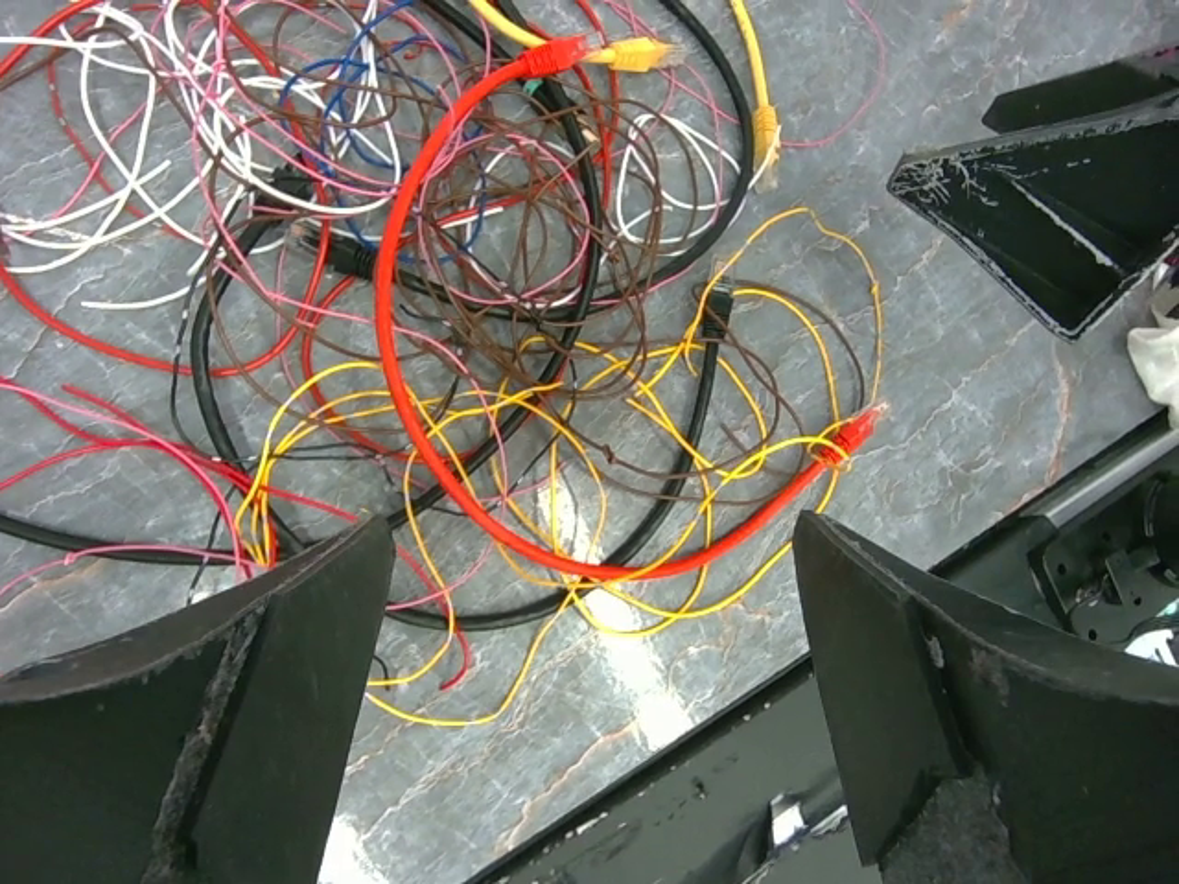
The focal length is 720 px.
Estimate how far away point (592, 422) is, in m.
0.33
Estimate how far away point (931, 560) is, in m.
0.38
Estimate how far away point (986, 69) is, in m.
0.44
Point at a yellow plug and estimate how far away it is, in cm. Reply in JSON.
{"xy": [767, 127], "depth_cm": 36.8}
